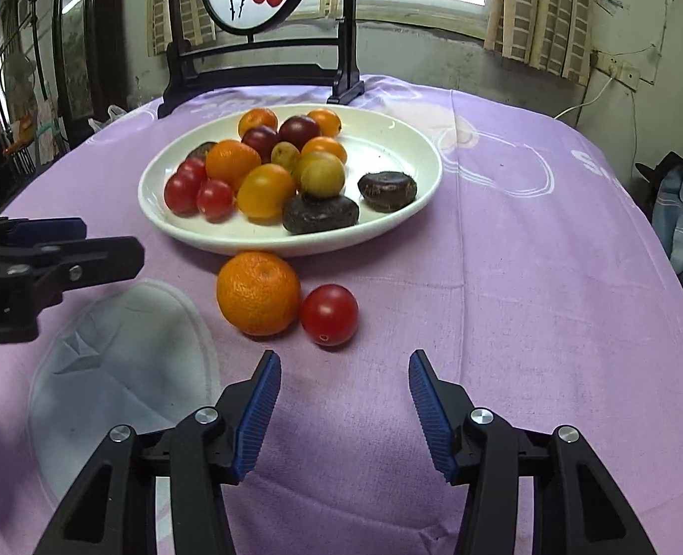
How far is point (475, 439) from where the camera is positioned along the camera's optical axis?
2.73 inches

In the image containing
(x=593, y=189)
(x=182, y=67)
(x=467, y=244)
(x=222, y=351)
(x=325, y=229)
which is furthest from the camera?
(x=182, y=67)

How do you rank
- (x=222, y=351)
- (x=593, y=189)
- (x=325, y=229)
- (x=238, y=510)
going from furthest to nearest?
(x=593, y=189), (x=325, y=229), (x=222, y=351), (x=238, y=510)

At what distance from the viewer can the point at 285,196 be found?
0.193 meters

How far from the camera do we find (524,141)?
12.88 inches

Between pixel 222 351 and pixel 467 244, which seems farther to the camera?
pixel 467 244

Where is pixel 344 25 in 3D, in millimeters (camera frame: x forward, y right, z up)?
(320, 3, 350)

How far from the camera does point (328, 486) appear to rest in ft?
0.352

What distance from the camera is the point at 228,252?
161 millimetres

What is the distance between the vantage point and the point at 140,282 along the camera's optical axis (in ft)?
0.589

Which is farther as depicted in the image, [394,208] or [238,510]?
[394,208]

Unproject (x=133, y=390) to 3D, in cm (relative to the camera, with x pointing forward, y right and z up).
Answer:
(13.0, -11.3, -6.1)

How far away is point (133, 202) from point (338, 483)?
0.294 metres

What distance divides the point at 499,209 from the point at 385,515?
23.2 cm

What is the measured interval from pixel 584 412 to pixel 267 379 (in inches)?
6.37

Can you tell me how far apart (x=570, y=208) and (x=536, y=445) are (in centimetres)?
26.3

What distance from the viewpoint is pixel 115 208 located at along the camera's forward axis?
0.242 meters

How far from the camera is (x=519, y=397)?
12.8 centimetres

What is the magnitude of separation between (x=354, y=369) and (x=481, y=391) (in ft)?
0.214

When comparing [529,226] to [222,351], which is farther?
[529,226]

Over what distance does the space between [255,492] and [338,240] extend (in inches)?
5.07

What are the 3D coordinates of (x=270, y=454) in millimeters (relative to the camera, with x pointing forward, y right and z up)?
(116, -31, -77)

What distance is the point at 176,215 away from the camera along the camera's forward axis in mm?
209
